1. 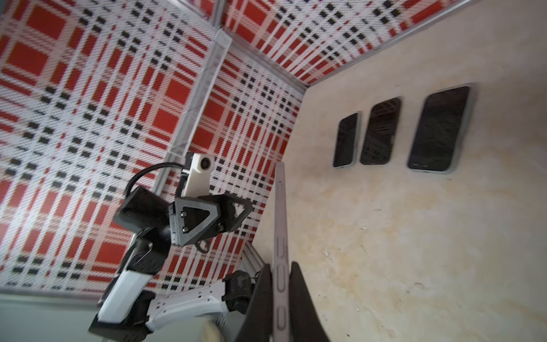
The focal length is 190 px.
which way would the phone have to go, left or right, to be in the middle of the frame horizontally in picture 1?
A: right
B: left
B
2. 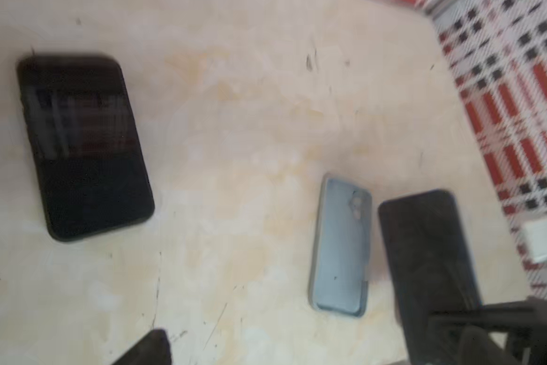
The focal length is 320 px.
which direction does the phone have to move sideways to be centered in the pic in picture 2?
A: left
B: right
B
